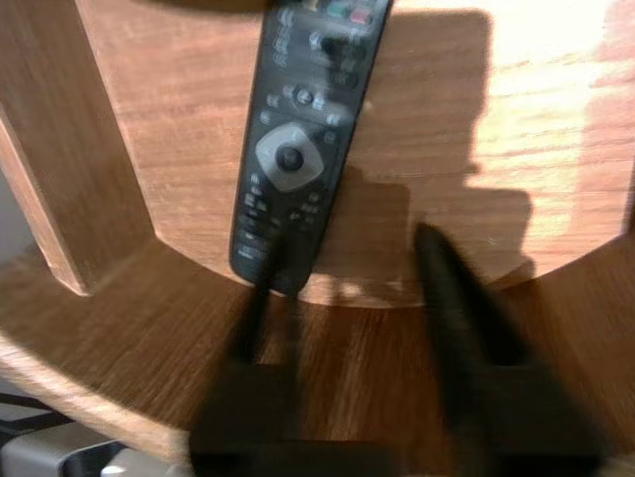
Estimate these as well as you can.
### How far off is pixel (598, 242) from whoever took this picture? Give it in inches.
7.6 inches

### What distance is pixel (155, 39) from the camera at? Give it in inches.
7.8 inches

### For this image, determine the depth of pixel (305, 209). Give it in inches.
8.0 inches

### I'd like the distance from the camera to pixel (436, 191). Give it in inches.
8.0 inches

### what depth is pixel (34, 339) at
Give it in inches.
7.2 inches

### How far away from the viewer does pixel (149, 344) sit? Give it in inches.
8.1 inches

